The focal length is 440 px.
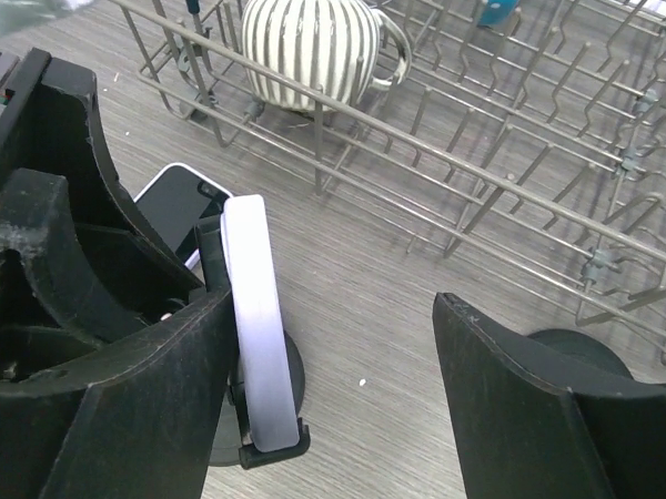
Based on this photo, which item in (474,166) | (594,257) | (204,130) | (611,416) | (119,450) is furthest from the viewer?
(204,130)

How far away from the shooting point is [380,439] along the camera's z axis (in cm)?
31.9

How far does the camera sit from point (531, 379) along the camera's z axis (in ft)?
0.242

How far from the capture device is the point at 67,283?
10.3cm

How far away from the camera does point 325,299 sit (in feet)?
1.160

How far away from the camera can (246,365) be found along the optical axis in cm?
11.6

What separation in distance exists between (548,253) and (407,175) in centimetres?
14.2

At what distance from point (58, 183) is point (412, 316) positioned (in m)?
0.292

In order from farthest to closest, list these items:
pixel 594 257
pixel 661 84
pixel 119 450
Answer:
pixel 661 84
pixel 594 257
pixel 119 450

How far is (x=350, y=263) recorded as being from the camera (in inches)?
14.36

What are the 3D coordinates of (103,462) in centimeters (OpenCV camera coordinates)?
(-3.6, 3.3, 6.8)

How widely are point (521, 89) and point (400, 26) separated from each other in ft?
0.450

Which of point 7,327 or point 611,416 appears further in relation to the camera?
point 7,327

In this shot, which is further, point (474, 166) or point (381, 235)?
point (381, 235)

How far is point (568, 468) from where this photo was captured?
0.062 m

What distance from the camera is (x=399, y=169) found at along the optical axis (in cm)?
39.8

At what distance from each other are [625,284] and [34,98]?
16.72 inches

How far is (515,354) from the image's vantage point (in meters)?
0.088

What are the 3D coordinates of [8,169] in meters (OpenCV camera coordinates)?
(-0.078, -0.019, 0.104)

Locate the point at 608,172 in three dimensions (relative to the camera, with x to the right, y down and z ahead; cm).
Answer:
(26.4, -7.4, 40.6)

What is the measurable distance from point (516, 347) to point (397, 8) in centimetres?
44.0

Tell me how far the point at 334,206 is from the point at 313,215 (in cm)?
2.0

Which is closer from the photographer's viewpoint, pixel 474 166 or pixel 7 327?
pixel 7 327
